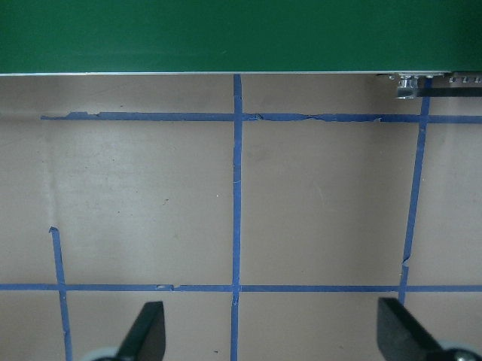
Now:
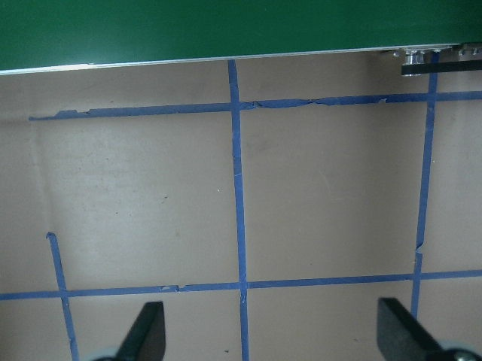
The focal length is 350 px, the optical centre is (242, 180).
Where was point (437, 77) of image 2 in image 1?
[429, 101]
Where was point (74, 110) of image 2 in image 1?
[85, 112]
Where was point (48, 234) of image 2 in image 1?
[51, 228]
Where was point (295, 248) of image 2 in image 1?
[288, 255]
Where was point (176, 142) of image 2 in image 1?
[180, 148]
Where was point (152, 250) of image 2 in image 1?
[150, 249]
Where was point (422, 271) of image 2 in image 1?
[408, 284]
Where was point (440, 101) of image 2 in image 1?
[431, 123]
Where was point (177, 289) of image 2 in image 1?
[172, 288]
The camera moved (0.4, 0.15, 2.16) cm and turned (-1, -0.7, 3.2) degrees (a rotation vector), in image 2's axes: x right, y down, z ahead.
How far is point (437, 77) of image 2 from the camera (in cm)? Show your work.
Match in image 1: (429, 101)
Lens distortion: small
Without the rotation = (429, 101) rotated by (1, 0.7, -3.2) degrees = (430, 83)
Disparity in x = 430 − 437 = -7 px, too small to triangulate
Depth ≈ 42.0 cm
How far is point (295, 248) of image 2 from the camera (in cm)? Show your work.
Match in image 1: (288, 255)
Lens distortion: small
Without the rotation = (288, 255) rotated by (1, 0.7, -3.2) degrees = (296, 246)
Disparity in y = 246 − 248 = -2 px, too small to triangulate
Depth ≈ 47.0 cm
